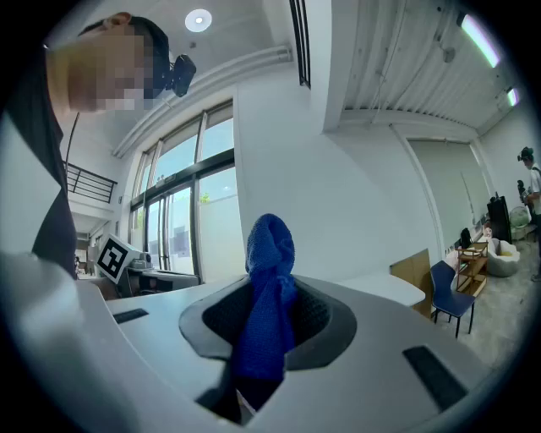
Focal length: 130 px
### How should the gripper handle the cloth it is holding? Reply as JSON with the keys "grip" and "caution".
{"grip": "gentle but firm pinch on the bunched fabric", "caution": "keep loose ends from snagging on nearby things"}

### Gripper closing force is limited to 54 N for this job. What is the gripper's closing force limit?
54 N

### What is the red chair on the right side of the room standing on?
The chair is blue, and it stands on a grey floor.

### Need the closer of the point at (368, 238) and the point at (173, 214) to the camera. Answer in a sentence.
That's the point at (368, 238).

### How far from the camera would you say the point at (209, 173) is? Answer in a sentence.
That's 1.94 m.

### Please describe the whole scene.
A gripper holds a bunched piece of fabric in a bright indoor room with white walls and tall windows. A person leans in close on the left, and another stands far off on the right. Chairs and other furniture are set out on the right side of the room.

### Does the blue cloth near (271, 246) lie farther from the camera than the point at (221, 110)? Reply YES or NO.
NO

